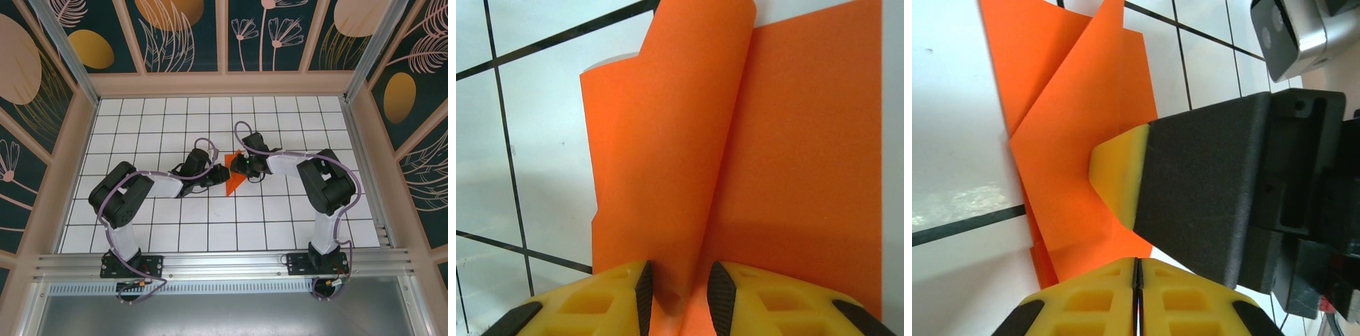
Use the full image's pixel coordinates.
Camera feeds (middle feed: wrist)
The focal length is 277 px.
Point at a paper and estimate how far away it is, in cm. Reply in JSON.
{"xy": [666, 141], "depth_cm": 7.9}
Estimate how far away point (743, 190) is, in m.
0.080
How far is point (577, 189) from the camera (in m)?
0.120
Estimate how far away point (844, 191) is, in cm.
6.9
